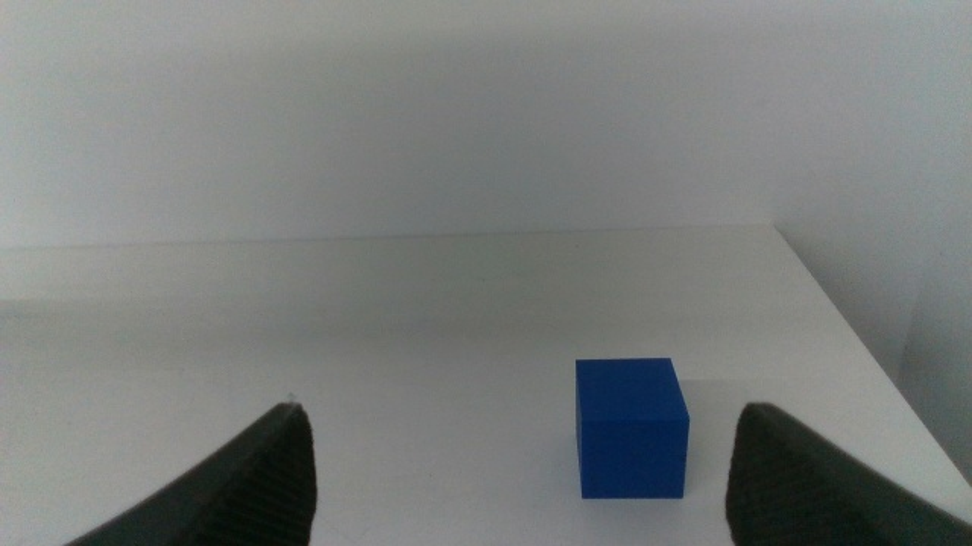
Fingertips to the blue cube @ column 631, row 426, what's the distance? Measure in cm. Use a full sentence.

Right now, the blue cube @ column 631, row 426 is 21.3 centimetres from the gripper tips.

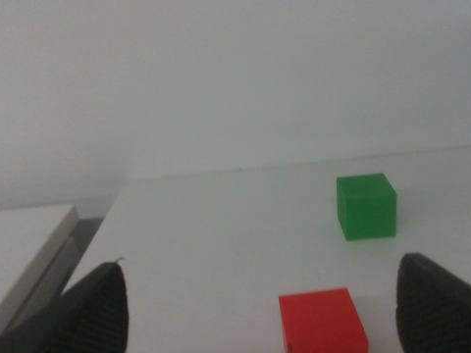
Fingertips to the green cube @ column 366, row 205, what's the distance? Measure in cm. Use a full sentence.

Right now, the green cube @ column 366, row 205 is 35.1 centimetres from the gripper tips.

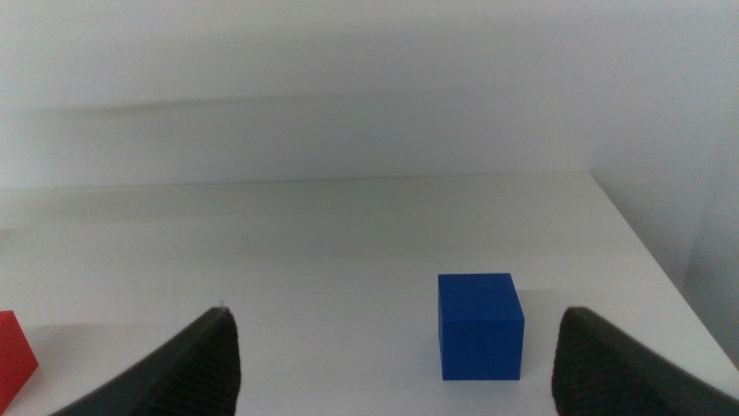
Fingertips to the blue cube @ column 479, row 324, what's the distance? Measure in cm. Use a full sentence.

Right now, the blue cube @ column 479, row 324 is 21.4 centimetres from the gripper tips.

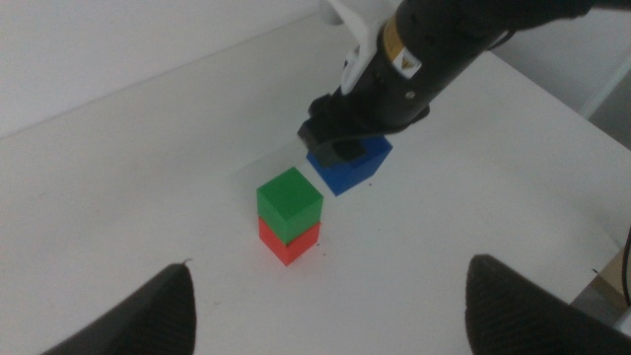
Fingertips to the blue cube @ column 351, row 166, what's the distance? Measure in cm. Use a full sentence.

Right now, the blue cube @ column 351, row 166 is 27.2 centimetres from the gripper tips.

